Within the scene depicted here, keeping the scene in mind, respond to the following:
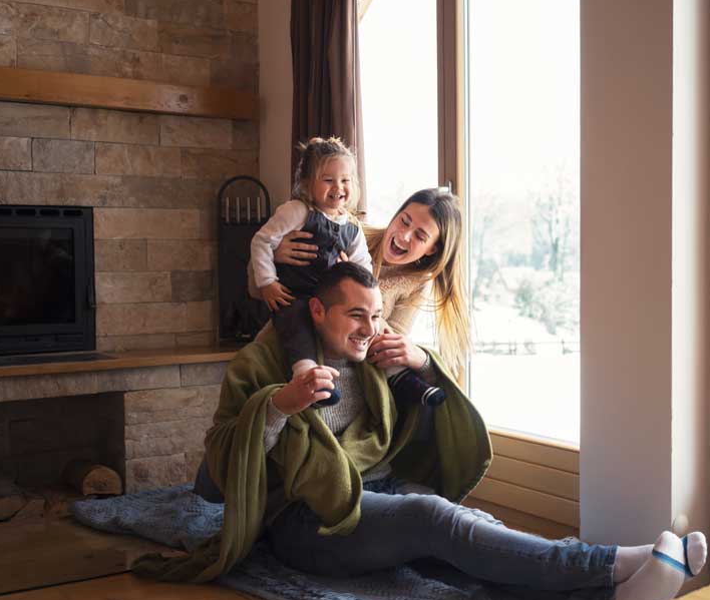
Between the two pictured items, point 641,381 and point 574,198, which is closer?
point 641,381

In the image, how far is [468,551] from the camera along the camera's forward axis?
7.90ft

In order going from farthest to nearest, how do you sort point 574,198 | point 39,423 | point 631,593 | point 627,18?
point 39,423 > point 574,198 > point 627,18 > point 631,593

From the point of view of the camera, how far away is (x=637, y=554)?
7.42 feet

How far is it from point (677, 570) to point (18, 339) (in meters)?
2.97

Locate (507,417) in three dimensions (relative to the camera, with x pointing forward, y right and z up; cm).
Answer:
(357, 58, -45)

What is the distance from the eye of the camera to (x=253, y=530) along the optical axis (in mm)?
2591

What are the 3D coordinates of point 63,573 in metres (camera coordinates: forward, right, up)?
(2.82, -0.87, -0.82)

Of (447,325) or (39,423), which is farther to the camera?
(39,423)

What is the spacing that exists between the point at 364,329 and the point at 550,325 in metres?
0.96

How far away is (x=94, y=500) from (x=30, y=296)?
1.07 meters

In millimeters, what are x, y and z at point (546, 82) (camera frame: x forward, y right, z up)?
(3343, 688, 784)

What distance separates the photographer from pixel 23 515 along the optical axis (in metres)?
3.80

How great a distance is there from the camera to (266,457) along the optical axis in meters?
2.62

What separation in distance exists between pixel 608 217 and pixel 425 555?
3.71ft

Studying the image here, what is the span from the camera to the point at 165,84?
14.4 ft

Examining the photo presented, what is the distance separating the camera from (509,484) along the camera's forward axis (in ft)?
11.4

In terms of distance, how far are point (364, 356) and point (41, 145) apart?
86.9 inches

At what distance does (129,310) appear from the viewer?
173 inches

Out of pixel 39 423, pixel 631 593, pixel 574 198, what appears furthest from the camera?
pixel 39 423

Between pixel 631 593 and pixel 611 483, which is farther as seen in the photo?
pixel 611 483

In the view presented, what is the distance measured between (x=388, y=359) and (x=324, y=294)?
293mm

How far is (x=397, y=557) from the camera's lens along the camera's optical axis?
2551mm
